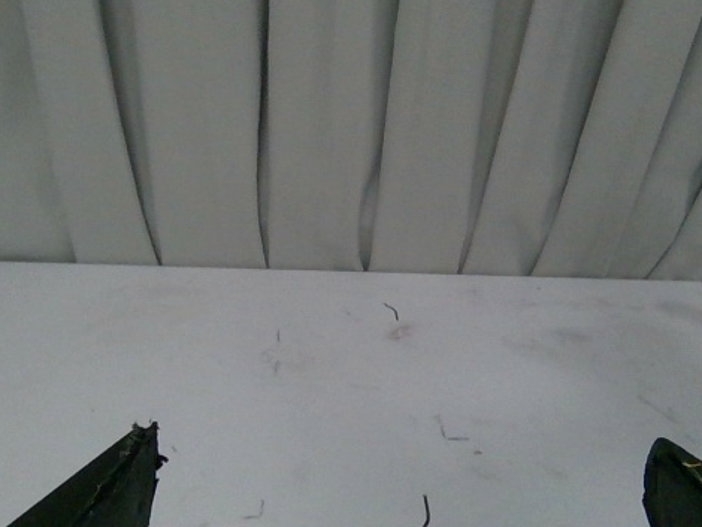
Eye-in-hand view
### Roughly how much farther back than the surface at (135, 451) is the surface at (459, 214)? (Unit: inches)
22.0 inches

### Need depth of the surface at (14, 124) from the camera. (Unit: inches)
23.3 inches

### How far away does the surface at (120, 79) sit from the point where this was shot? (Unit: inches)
22.5 inches

